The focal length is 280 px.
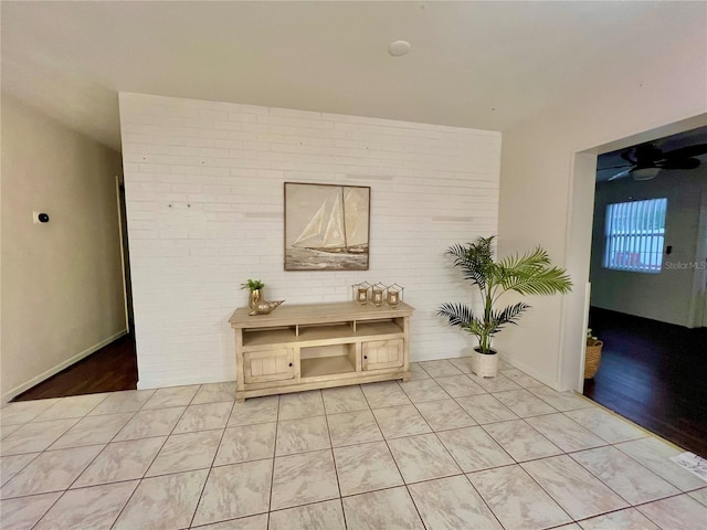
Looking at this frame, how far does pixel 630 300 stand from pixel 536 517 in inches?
232

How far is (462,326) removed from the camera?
3059 mm

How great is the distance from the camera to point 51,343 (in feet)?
9.45

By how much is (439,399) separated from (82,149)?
15.9 ft

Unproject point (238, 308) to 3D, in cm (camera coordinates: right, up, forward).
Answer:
(-115, -43, 277)

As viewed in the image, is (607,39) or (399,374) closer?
(607,39)

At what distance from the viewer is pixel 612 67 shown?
2.09 metres

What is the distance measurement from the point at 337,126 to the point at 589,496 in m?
3.38

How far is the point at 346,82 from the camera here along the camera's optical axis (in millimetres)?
2305

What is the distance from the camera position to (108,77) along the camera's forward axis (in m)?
2.23

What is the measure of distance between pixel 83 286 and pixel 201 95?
2731mm

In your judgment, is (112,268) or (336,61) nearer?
(336,61)

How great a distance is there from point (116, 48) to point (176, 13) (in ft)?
2.11

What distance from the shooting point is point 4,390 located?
7.84 ft

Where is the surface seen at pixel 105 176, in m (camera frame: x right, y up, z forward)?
(-3.36, 1.20, 3.76)

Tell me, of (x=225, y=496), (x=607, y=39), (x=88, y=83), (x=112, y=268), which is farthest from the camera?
(x=112, y=268)

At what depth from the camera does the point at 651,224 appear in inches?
194

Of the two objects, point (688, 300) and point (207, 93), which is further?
point (688, 300)

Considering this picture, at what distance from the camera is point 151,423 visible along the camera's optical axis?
2154 millimetres

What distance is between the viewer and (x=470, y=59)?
2010 millimetres

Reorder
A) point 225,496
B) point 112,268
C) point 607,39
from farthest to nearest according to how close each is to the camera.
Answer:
point 112,268
point 607,39
point 225,496

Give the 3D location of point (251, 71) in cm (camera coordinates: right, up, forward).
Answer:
(-79, 150, 215)

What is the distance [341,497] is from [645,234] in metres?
6.64
